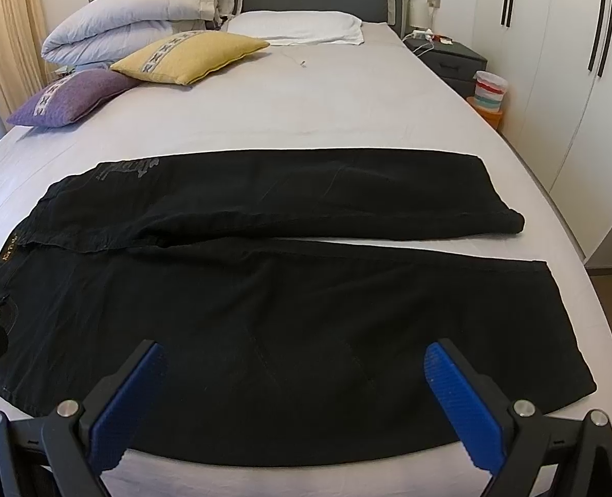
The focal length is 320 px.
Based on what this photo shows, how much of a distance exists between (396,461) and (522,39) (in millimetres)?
1995

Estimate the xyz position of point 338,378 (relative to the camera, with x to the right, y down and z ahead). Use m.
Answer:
(0.026, 0.101, 0.230)

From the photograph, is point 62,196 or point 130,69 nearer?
point 62,196

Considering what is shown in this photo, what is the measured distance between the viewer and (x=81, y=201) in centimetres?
36.9

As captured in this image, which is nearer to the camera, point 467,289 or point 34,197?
point 467,289

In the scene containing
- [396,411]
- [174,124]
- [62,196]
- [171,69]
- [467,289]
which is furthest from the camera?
[171,69]

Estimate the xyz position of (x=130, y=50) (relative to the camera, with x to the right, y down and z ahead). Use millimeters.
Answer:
(-776, -892, 1046)

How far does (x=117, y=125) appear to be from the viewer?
0.616 meters

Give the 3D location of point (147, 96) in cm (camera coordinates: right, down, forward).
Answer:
(-44.4, -43.3, 74.0)

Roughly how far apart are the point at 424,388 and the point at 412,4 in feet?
7.362

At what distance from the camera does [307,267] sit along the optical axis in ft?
0.977

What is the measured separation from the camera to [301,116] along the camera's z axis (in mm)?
578

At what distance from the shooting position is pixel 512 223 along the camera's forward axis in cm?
33.9

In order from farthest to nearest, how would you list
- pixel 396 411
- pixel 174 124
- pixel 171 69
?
1. pixel 171 69
2. pixel 174 124
3. pixel 396 411

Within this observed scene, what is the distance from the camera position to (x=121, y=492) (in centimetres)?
16.0

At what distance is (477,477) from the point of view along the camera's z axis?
171mm

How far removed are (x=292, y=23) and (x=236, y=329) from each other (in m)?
1.535

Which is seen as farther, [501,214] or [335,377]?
[501,214]

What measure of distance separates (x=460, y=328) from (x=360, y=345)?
0.317ft

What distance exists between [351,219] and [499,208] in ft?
0.678

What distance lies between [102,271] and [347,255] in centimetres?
26.8

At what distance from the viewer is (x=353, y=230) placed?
0.335m

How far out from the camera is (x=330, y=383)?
8.96 inches
